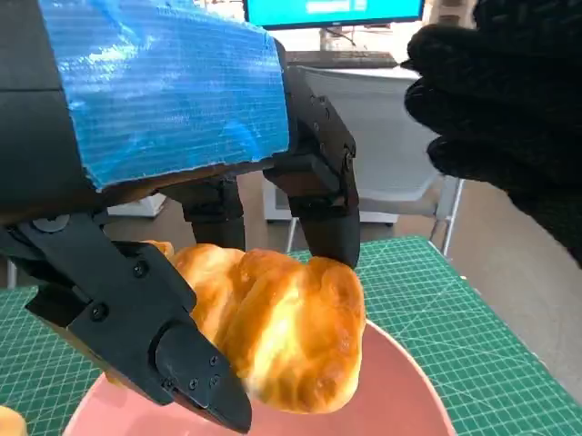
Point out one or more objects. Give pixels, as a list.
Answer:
- golden bread roll (274,331)

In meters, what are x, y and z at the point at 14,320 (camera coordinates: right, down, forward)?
(-0.278, 0.101, 0.356)

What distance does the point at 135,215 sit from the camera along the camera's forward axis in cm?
188.1

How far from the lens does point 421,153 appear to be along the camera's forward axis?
100.6cm

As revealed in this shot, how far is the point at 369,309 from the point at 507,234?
5.646 ft

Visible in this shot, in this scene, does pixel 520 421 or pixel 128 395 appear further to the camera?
pixel 520 421

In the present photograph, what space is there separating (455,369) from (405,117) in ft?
2.54

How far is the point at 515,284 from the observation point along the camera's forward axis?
57.83 inches

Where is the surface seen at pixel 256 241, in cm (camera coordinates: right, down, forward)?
(-15.5, 9.8, 168.4)

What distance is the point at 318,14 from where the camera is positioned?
114.6cm

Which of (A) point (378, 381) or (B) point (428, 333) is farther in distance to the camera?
(B) point (428, 333)

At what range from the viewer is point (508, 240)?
1730 mm

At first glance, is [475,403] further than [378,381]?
Yes

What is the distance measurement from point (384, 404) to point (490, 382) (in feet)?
0.45

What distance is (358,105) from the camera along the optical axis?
96.2cm

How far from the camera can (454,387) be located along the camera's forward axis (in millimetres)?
305

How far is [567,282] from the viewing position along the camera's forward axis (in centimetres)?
148.0

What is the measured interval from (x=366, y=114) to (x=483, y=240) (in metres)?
1.12
